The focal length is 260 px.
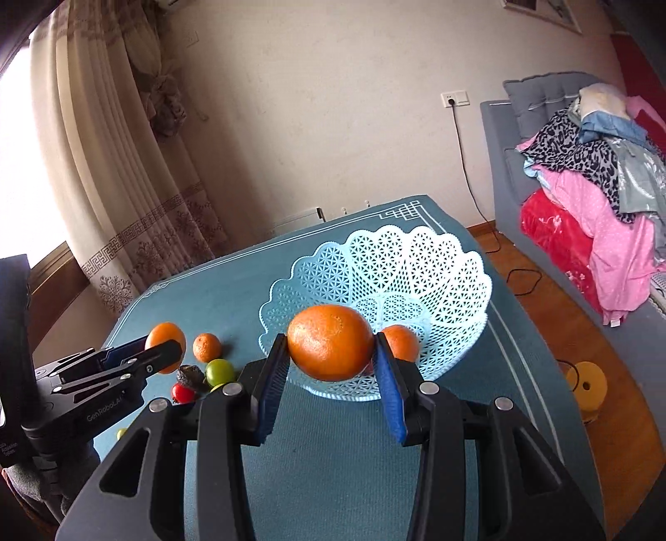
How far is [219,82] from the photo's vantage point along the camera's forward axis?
3.327 ft

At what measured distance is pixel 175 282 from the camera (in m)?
0.573

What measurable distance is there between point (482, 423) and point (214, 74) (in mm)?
1629

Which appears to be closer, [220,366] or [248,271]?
[220,366]

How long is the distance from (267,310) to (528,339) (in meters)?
0.261

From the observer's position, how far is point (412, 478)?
131 millimetres

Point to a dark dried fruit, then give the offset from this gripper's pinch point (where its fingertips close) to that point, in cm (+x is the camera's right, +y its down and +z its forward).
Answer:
(191,375), offset (-16.0, 7.7, 11.6)

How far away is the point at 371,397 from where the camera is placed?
0.145 meters

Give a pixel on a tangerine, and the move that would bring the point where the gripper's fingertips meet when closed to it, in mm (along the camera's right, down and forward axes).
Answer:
(401, 342), offset (55, 17, 66)

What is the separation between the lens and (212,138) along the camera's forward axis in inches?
46.94

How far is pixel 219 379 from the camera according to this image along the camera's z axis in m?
0.243

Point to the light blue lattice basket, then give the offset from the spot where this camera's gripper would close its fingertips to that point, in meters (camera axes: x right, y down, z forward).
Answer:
[416,258], offset (0.099, -0.056, 0.158)

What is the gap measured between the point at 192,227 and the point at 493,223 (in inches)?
71.89

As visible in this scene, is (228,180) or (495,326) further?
(228,180)

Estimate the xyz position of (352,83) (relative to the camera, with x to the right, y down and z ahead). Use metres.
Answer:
(0.119, -1.010, 1.075)

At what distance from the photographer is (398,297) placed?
0.284 metres

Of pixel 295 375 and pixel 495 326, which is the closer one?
pixel 295 375

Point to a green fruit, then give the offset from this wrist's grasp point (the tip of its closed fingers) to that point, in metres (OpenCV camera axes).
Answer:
(219, 373), offset (-0.121, 0.070, 0.117)

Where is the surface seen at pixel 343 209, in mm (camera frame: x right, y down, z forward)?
(78, -383, 1463)

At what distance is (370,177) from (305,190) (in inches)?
14.69

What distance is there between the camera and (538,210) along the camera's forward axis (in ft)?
3.187
